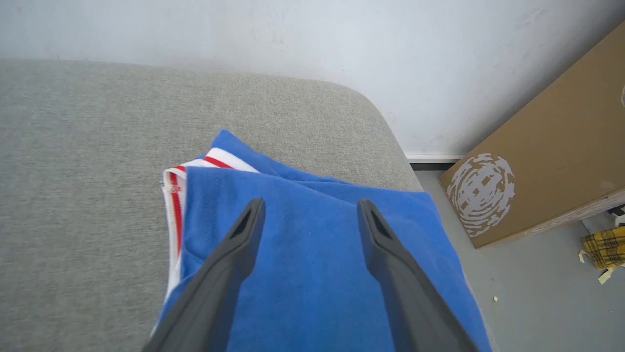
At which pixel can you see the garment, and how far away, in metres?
[313,254], 0.151 metres

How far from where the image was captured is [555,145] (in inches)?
18.59

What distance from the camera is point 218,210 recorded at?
0.15m

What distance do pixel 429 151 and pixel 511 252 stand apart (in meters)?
0.36

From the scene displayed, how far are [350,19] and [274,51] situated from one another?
0.415ft

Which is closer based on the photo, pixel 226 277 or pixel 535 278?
pixel 226 277

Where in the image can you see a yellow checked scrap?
(603, 247)

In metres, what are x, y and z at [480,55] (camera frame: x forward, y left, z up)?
(0.450, -0.324, 0.227)

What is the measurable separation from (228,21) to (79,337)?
1.217ft

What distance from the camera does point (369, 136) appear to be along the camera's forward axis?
0.953 feet

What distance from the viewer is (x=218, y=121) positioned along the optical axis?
0.23 m

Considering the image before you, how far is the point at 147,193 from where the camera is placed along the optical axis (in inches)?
6.65

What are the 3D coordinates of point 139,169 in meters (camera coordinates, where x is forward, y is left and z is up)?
(0.178, 0.129, 0.003)

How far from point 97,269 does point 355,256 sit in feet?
0.51

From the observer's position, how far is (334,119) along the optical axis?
0.949ft

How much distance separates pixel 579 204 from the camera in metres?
0.44

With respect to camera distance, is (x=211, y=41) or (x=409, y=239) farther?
(x=211, y=41)

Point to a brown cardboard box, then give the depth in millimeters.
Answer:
(547,142), 487 millimeters

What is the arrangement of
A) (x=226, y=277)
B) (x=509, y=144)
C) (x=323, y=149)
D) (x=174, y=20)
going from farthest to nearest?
(x=509, y=144), (x=174, y=20), (x=323, y=149), (x=226, y=277)

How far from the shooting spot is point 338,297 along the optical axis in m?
0.14
